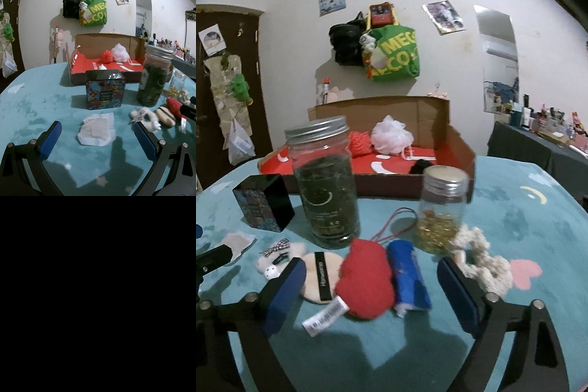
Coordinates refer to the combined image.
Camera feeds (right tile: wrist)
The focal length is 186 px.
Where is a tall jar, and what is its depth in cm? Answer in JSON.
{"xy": [327, 186], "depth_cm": 15.5}
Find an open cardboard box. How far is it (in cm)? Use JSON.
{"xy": [431, 114], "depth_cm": 40.1}
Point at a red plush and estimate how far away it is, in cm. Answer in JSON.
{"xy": [366, 280], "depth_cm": 12.4}
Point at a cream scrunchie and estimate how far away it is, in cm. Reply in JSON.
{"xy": [482, 259], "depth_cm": 14.2}
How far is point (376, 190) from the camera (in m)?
0.262
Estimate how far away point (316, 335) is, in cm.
11.4
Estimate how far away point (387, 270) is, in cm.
14.0
